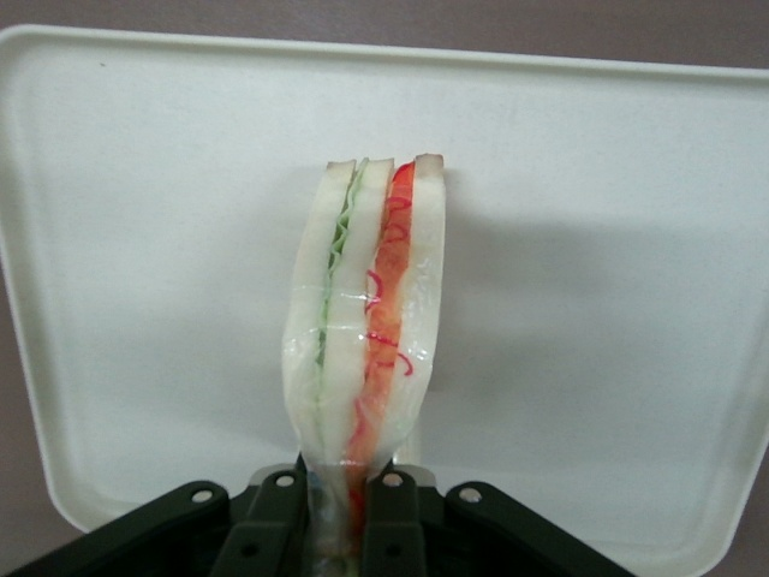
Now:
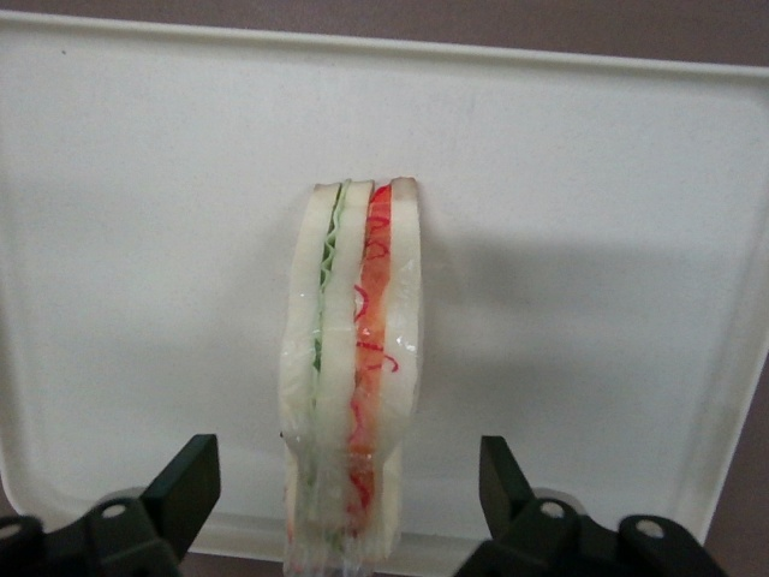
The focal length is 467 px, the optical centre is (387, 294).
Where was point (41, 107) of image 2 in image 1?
[81, 120]
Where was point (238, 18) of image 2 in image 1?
[278, 28]
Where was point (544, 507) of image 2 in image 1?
on the gripper
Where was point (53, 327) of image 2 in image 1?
[93, 336]
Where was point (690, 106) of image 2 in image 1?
[731, 110]
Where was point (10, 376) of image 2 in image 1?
[52, 385]
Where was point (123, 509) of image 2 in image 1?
on the gripper
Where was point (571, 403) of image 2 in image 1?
[605, 402]
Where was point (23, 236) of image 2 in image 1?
[63, 247]
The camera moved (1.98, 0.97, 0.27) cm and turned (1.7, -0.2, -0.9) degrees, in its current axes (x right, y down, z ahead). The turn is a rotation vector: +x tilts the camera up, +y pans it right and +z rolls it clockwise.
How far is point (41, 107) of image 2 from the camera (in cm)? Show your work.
Same point in image 1: (81, 120)
Lens distortion: small
With the camera's turn undone = (81, 120) rotated by (-1.7, 0.2, 0.9) degrees = (89, 131)
Disparity in x = 89 - 41 = 48 px
Pixels from centre = 89 - 387 = -298 px
Depth = (focal length * move right - pixels from centre * move ahead) / disparity = (467 * 1.98 - (-298) * 0.27) / 48 = (924.66 - (-80.46)) / 48 = 1005.12 / 48 = 20.9 cm
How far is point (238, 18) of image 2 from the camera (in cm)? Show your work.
Same point in image 1: (278, 28)
Lens distortion: small
With the camera's turn undone = (278, 28) rotated by (-1.7, 0.2, 0.9) degrees = (285, 45)
Disparity in x = 285 - 238 = 47 px
Pixels from centre = 285 - 387 = -102 px
Depth = (focal length * move right - pixels from centre * move ahead) / disparity = (467 * 1.98 - (-102) * 0.27) / 47 = (924.66 - (-27.54)) / 47 = 952.2 / 47 = 20.3 cm
